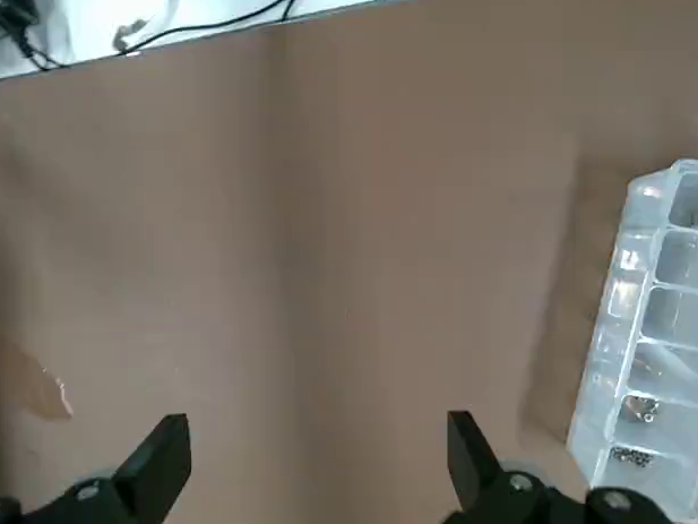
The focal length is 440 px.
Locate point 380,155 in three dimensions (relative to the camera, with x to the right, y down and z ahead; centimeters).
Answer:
(3.9, -13.3, 54.7)

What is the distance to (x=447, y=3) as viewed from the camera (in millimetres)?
522

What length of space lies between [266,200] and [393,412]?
323 mm

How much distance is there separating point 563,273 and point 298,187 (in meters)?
0.347

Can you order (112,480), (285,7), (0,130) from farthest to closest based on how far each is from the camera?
(0,130)
(285,7)
(112,480)

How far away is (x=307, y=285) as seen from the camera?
22.61 inches

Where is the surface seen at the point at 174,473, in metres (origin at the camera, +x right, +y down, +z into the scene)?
(-0.051, 0.062, 0.127)

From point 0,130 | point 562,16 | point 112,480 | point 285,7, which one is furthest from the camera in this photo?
point 0,130

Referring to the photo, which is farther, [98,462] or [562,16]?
[98,462]

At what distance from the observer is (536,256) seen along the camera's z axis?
0.536 metres

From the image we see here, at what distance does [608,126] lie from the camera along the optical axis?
512 millimetres

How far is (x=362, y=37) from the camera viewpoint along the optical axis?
53.7 cm

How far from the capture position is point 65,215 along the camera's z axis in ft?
1.992

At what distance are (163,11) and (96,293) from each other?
391mm

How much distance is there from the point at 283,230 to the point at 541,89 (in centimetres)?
35.8

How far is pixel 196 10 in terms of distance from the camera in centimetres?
55.9

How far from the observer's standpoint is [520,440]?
55.9 cm

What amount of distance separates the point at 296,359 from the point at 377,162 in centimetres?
27.8

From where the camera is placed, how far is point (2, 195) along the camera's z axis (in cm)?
61.6

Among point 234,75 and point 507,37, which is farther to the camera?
point 234,75

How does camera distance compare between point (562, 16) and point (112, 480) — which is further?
point (562, 16)

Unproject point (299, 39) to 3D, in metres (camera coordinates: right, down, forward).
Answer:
(-0.063, -0.280, 0.546)

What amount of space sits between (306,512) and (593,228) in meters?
0.530
